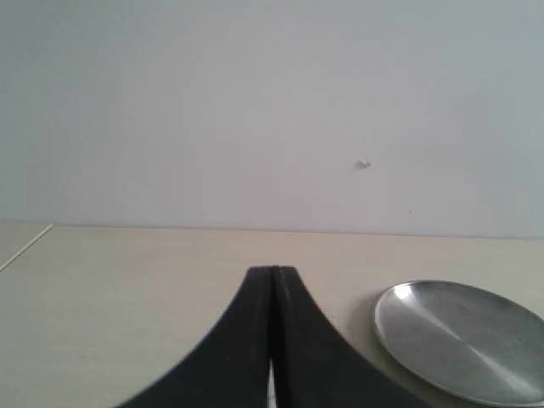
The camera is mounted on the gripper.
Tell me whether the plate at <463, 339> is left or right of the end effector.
right
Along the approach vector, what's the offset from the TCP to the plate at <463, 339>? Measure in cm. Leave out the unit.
26.9
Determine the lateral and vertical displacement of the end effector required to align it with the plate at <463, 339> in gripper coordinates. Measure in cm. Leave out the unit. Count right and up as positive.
20.7, -24.5
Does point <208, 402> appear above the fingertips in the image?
no
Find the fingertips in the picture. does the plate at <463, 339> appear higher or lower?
lower
